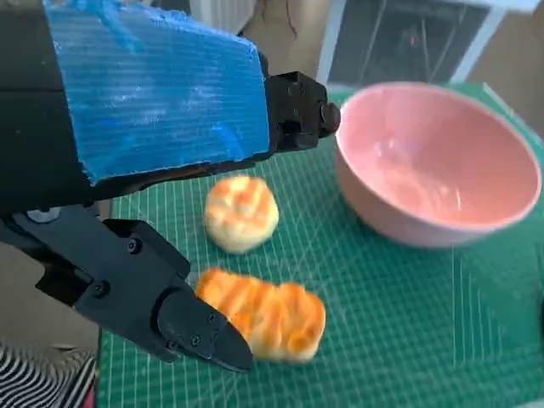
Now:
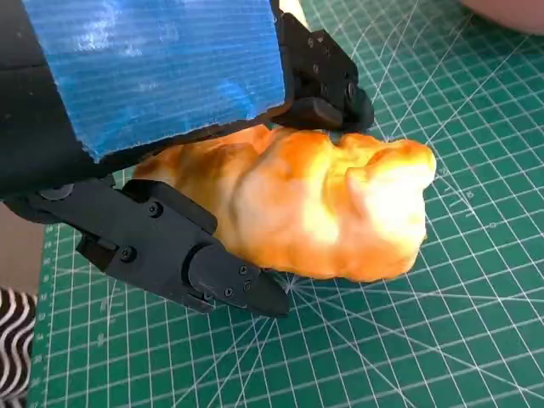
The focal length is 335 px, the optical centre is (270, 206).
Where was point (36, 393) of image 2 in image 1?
[102, 401]
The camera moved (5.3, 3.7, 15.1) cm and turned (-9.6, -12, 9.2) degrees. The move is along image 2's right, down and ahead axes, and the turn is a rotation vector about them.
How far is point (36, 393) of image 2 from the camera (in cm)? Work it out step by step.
Same point in image 1: (102, 401)
Lens distortion: small
With the camera's turn undone = (102, 401) rotated by (9.6, 12, -9.2) degrees = (215, 337)
Disparity in x = 215 − 36 = 179 px
Pixels from centre = 215 − 270 = -55 px
Depth = (focal length × move right − pixels from centre × move ahead) ÷ disparity = (335 × 5.3 − (-55) × 15.1) ÷ 179 = (1775.5 − (-830.5)) ÷ 179 = 2606 ÷ 179 = 14.6 cm
